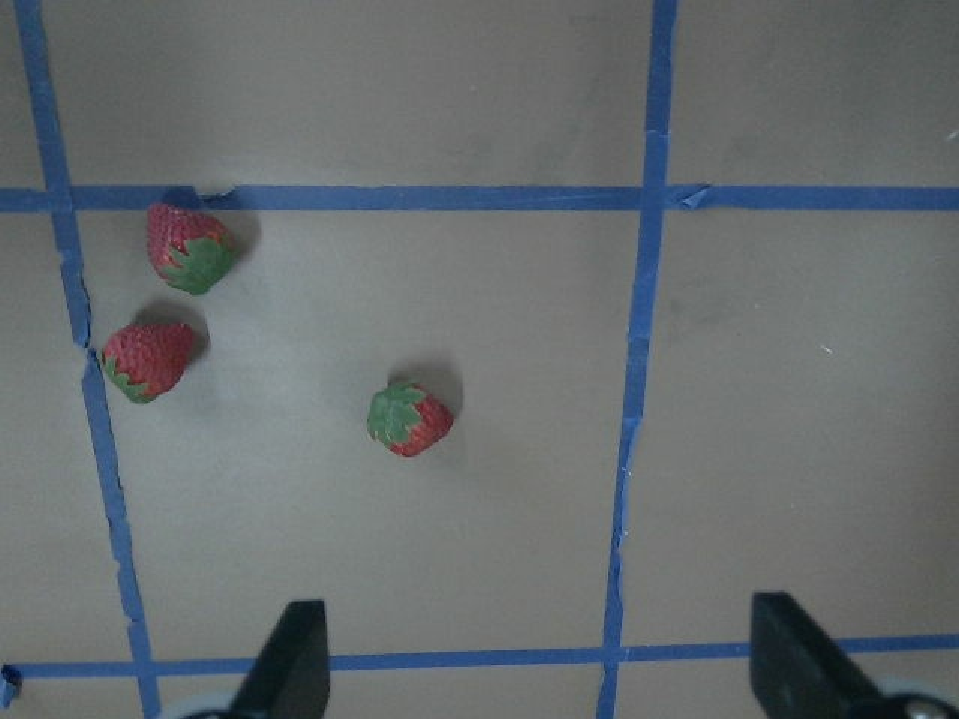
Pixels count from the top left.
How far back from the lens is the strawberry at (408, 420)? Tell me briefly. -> Along the camera's viewing axis, the strawberry at (408, 420) is 28.6 centimetres out.
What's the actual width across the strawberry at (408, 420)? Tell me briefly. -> The physical width of the strawberry at (408, 420) comes out to 3.1 centimetres.
